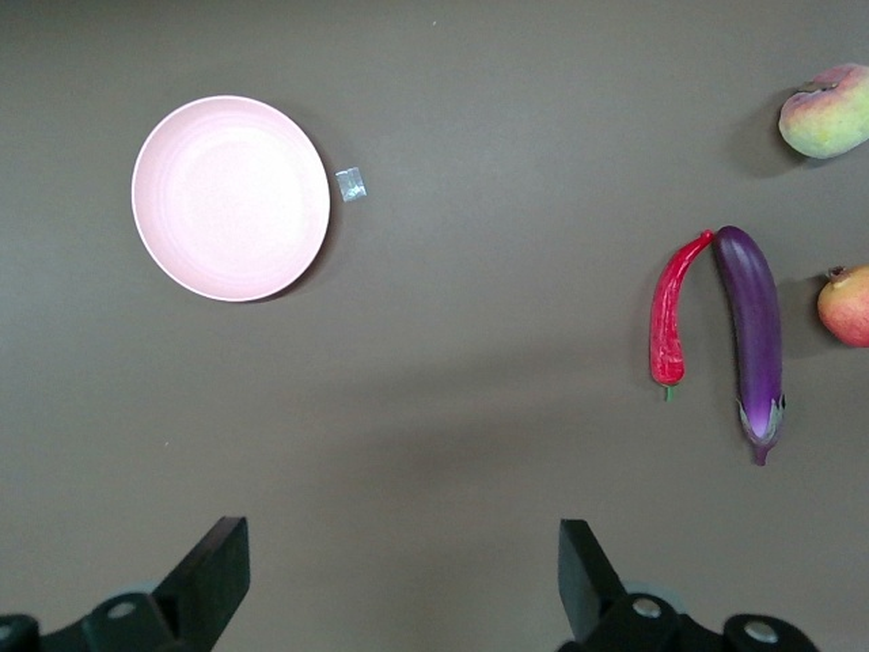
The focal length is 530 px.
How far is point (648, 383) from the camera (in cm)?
55.4
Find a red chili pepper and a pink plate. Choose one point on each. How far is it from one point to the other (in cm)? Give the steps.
Red chili pepper: at (666, 347), depth ≈ 52.8 cm
Pink plate: at (231, 186), depth ≈ 52.6 cm
Gap across the image ≈ 46.6 cm
Depth gap = 52.8 − 52.6 = 0.2 cm
Total distance = √(gap across the image² + depth gap²) = √(46.6² + 0.2²) = 46.6 cm
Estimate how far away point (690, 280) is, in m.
0.54
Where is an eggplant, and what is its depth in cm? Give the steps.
Location: (747, 277)
Edge pixels: (738, 228), (772, 445)
Span in the image = √((772 − 738)² + (445 − 228)²) = 220 px
Physical span ≈ 22.6 cm
Distance from the camera = focal length × physical span / span in the image = 530 × 22.6 / 220 = 54.4 cm
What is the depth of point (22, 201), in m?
0.54
